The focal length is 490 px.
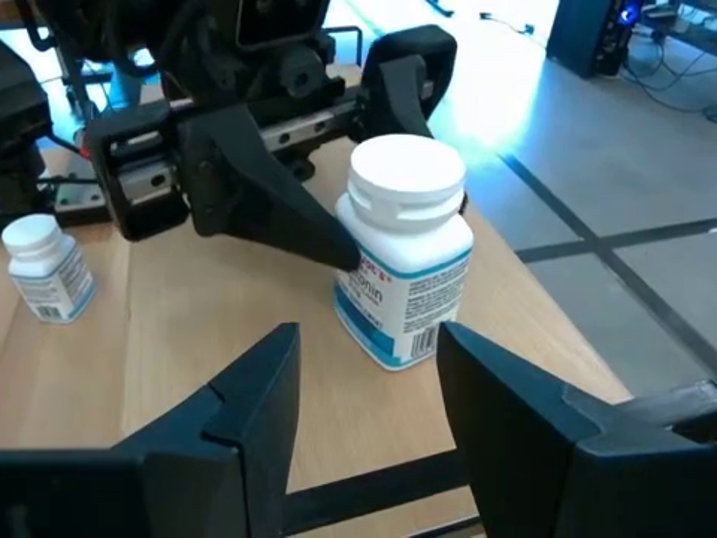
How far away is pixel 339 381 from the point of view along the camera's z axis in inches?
7.72

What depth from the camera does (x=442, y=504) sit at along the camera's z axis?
161mm

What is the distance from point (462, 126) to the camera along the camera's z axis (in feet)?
8.425

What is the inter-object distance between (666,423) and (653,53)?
3964 mm

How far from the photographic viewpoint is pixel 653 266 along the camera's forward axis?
69.67 inches

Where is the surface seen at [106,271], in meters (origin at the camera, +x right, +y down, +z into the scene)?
(-0.237, 0.002, 0.447)

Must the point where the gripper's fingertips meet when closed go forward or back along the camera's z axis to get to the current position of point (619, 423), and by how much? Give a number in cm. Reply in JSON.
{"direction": "back", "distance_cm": 4.5}

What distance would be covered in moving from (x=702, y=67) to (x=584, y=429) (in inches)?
157.34

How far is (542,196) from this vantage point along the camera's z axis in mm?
2082

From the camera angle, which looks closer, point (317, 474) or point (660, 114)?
point (317, 474)

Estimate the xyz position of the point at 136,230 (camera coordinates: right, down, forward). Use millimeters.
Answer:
(-95, -16, 203)

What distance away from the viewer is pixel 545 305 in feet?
0.751

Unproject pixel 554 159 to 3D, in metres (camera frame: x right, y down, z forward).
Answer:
(0.920, -0.517, 2.330)

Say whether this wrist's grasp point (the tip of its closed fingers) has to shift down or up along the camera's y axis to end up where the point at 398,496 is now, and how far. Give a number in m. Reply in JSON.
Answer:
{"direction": "down", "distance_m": 0.058}

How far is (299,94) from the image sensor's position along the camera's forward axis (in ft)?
0.715

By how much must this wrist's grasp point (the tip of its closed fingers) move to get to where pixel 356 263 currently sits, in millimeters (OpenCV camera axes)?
(-6, -20, 67)

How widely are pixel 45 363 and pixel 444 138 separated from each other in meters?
2.328

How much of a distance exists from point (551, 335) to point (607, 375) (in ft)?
0.086

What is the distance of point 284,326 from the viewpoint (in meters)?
0.103

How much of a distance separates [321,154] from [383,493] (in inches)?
8.93

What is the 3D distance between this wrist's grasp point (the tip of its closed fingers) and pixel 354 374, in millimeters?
93

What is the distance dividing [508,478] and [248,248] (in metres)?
0.201

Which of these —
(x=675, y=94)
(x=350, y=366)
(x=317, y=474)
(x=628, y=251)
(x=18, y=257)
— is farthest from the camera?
(x=675, y=94)

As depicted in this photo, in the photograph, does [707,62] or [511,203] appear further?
[707,62]

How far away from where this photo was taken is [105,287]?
43.1cm

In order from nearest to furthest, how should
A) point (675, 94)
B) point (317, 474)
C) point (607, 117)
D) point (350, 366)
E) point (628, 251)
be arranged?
point (317, 474) → point (350, 366) → point (628, 251) → point (607, 117) → point (675, 94)

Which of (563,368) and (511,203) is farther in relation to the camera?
(511,203)
